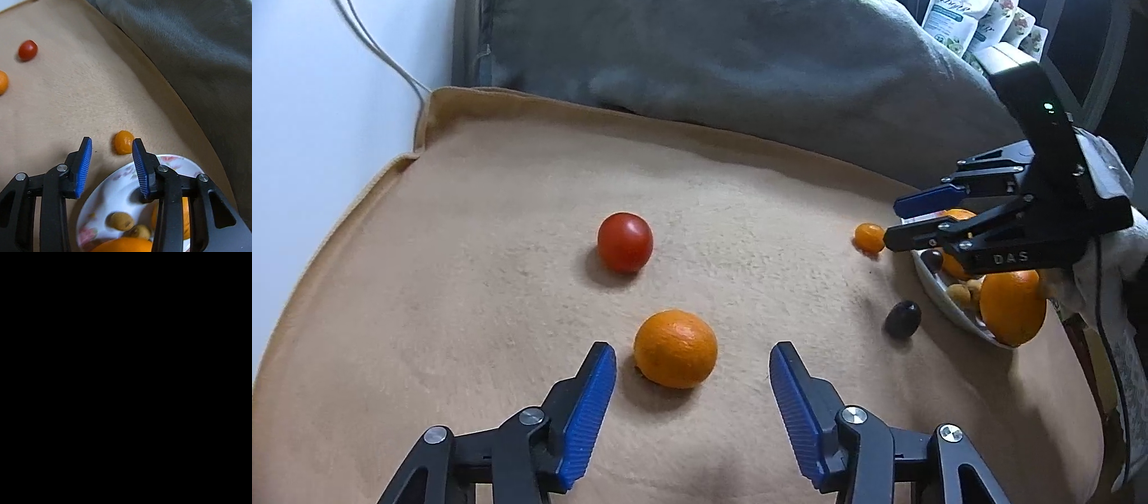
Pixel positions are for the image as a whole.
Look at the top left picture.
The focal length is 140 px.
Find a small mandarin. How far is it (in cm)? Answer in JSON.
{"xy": [123, 142], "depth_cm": 15.0}
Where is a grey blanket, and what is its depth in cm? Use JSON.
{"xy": [211, 30], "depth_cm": 9.8}
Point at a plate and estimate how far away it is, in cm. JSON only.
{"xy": [123, 180], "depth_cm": 13.0}
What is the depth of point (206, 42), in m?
0.11
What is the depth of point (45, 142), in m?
0.15
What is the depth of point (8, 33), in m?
0.19
